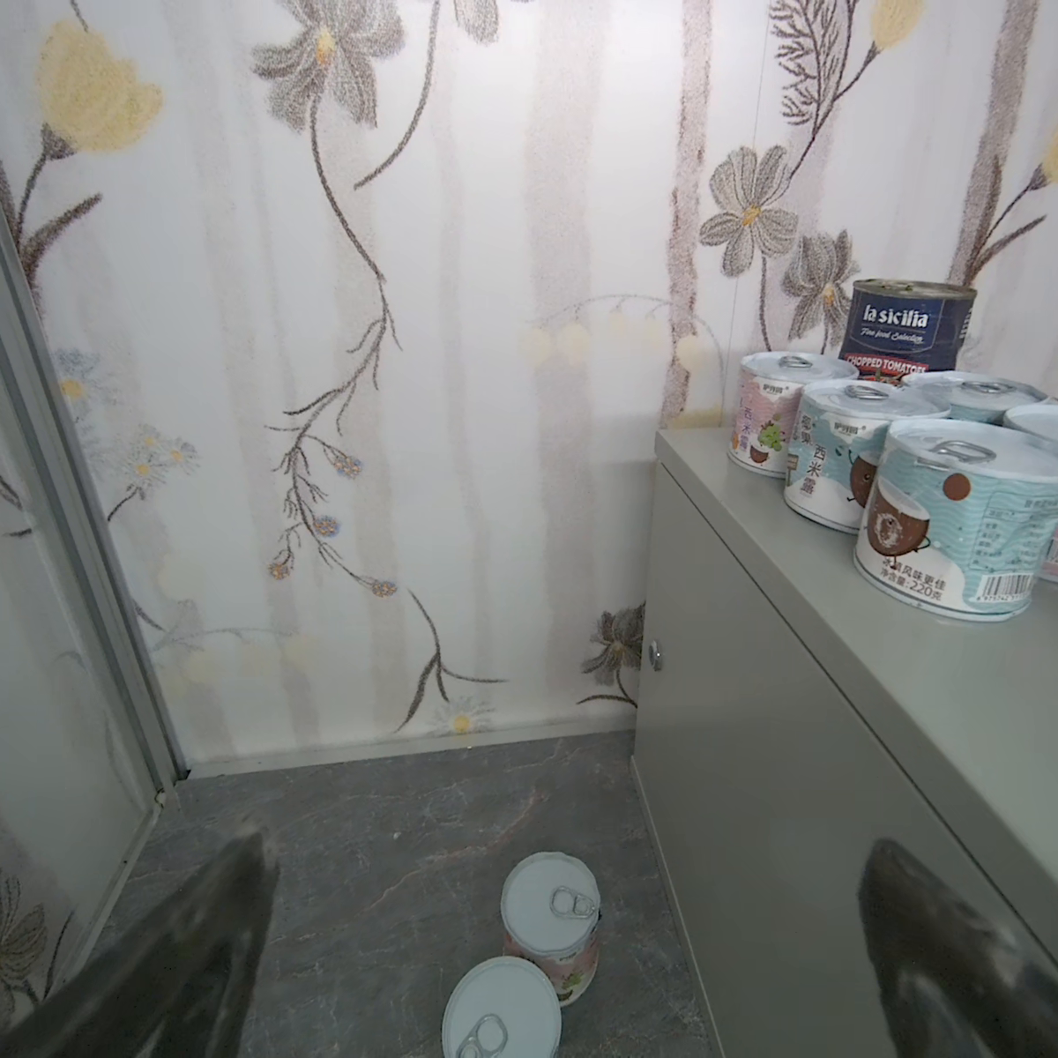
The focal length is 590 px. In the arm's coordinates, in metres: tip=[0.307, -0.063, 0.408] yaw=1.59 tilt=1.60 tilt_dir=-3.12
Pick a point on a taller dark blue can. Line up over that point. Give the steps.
Taller dark blue can: pixel (908, 322)
Spot straight below the gripper: below the picture
Gap right in the picture: about 0.224 m
Gap up in the picture: about 0.328 m
Picture right, in the arm's axes = (cos(yaw), sin(yaw)) = (cos(1.59), sin(1.59)) = (-0.019, 1.000)
Picture up, in the arm's axes = (-sin(yaw), cos(yaw)) = (-1.000, -0.019)
Move = gap right * picture right + gap up * picture up = 0.224 * (-0.019, 1.000) + 0.328 * (-1.000, -0.019) = (-0.332, 0.218) m
New position = tip + move = (0.307, -0.063) + (-0.332, 0.218) = (-0.025, 0.155) m
Length of the move = sqrt((-0.332)^2 + 0.218^2) = 0.397 m
Already lined up (within 0.02 m)? 0.397 >= 0.02, so no
